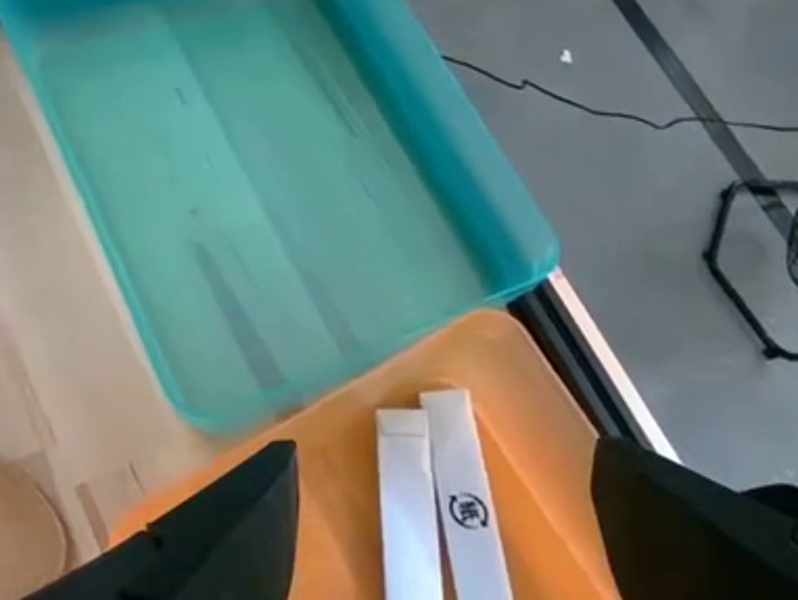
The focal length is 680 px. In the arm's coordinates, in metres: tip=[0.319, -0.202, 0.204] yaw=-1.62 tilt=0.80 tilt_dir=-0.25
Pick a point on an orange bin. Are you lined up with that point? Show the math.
Orange bin: pixel (569, 598)
Spot straight below the gripper: (324, 584)
Error right in the image ≈ 0.119 m
Error up in the image ≈ -0.004 m
Image right, in the arm's axes = (cos(yaw), sin(yaw)) = (cos(-1.62), sin(-1.62)) = (-0.049, -0.999)
Image up, in the arm's axes = (-sin(yaw), cos(yaw)) = (0.999, -0.049)
Move = error right × image right + error up × image up = 0.119 × (-0.049, -0.999) + (-0.004) × (0.999, -0.049) = (-0.010, -0.119) m
Target = tip + move = (0.319, -0.202) + (-0.010, -0.119) = (0.309, -0.321) m
Distance to move = √((-0.010)² + (-0.119)²) = 0.119 m
Lined up (within 0.02 m)? 0.119 ≥ 0.02, so no
